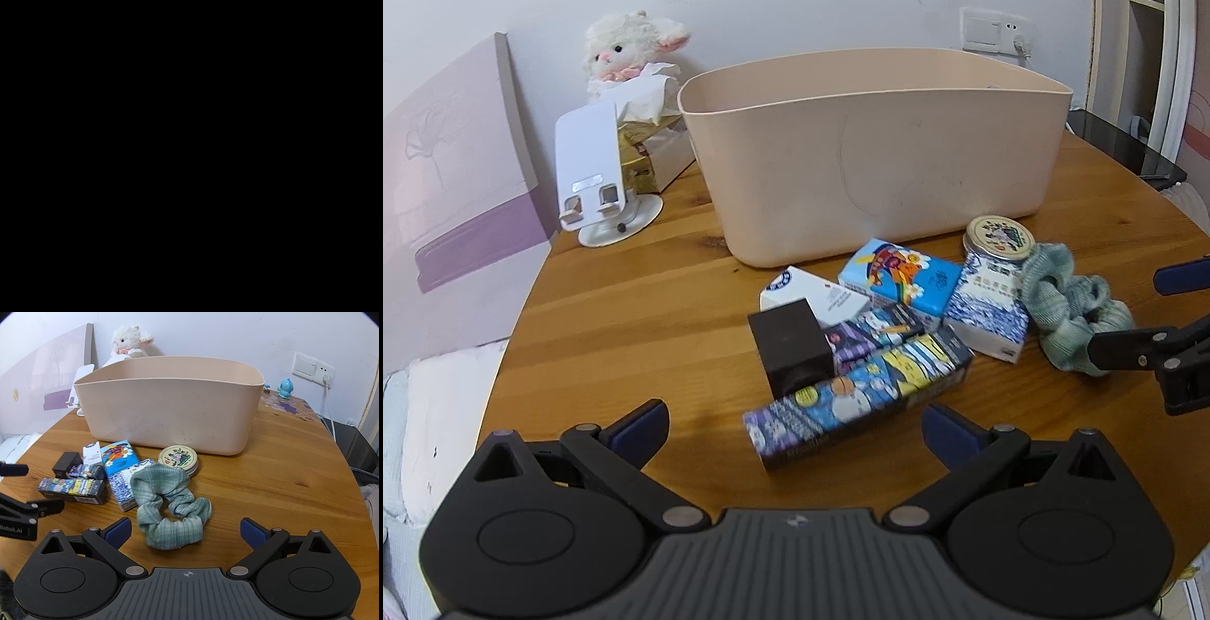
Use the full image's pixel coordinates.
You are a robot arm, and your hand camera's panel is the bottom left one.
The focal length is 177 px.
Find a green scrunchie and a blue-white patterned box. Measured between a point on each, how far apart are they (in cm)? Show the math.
Green scrunchie: at (170, 508), depth ≈ 18.4 cm
Blue-white patterned box: at (123, 487), depth ≈ 19.3 cm
Difference in the image plane ≈ 6.0 cm
Depth difference = 19.3 − 18.4 = 0.9 cm
Straight-line distance = √(difference in the image plane² + depth difference²) = √(6.0² + 0.9²) = 6.1 cm
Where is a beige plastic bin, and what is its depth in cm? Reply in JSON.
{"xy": [170, 406], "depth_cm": 20.2}
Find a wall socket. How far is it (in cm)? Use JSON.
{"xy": [312, 367], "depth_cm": 41.5}
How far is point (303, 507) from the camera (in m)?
0.20
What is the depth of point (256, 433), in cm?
31.7
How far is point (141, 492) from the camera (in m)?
0.18
